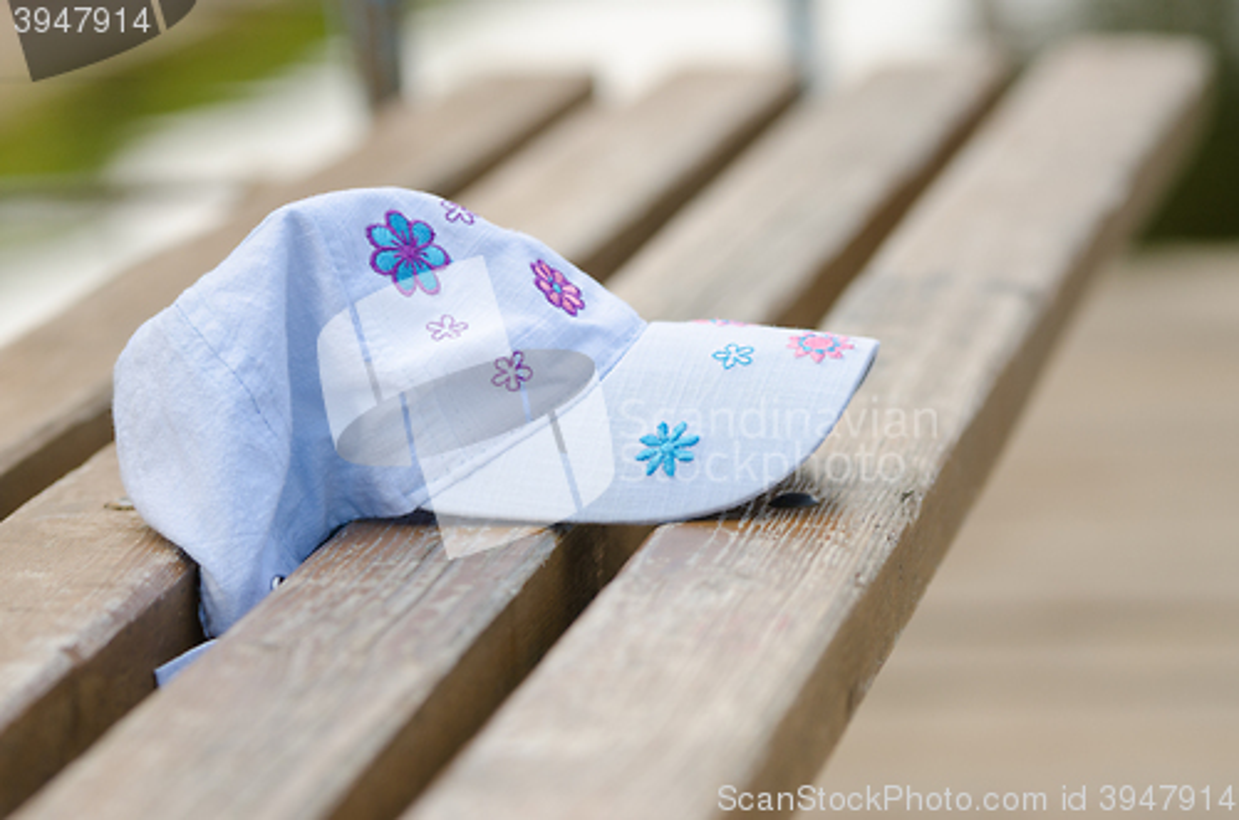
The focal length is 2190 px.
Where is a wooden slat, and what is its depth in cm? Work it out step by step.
Pixel: (645, 157)
Edges: (496, 224), (791, 82)
Size in the image = sqrt((791 - 496)^2 + (224 - 82)^2) = 327 px
Actual size ≈ 16.9 cm
Depth = focal length * actual size / size in the image = 2190 * 16.9 / 327 = 113.2 cm
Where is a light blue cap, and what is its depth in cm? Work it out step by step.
Pixel: (442, 390)
Edges: (115, 397), (858, 382)
Size in the image = sqrt((858 - 115)^2 + (397 - 382)^2) = 743 px
Actual size ≈ 24.5 cm
Depth = focal length * actual size / size in the image = 2190 * 24.5 / 743 = 72.2 cm
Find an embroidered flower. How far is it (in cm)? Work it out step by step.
Pixel: (407, 253)
Edges: (380, 224), (437, 291)
Size in the image = sqrt((437 - 380)^2 + (291 - 224)^2) = 88 px
Actual size ≈ 2.9 cm
Depth = focal length * actual size / size in the image = 2190 * 2.9 / 88 = 72.2 cm
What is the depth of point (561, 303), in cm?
75.5
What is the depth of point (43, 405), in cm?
85.1
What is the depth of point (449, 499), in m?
0.72
